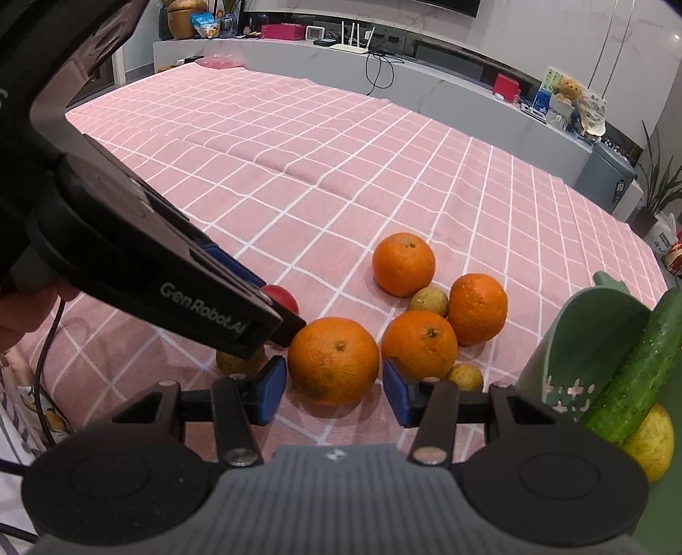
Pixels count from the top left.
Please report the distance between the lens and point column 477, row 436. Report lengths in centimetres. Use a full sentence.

Seen from the camera, point column 477, row 436 lies at a depth of 16.7 cm.

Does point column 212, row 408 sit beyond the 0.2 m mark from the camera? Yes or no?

No.

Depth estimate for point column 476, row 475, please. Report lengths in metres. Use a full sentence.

Point column 476, row 475 sits 0.046 m from the camera.

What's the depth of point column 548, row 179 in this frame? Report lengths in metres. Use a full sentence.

Point column 548, row 179 is at a depth of 0.456 m.

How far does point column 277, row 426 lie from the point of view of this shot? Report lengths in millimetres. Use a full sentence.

The distance between the lens and point column 277, row 426 is 159 mm.

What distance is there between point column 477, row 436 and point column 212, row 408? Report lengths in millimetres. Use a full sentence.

Point column 212, row 408 lies at a distance from point column 477, row 436 of about 161 mm.

